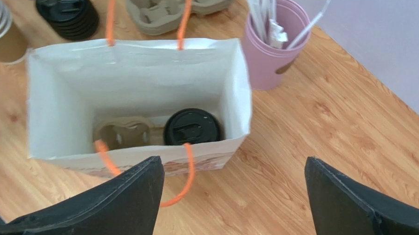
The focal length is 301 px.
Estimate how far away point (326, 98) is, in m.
0.63
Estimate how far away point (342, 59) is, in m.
0.67
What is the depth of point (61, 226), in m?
0.07
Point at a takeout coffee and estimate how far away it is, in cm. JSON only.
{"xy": [192, 127], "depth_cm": 42.8}
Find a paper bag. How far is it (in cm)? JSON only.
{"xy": [138, 79], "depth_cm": 39.3}
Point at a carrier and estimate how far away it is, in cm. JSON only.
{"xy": [117, 133], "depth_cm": 48.0}
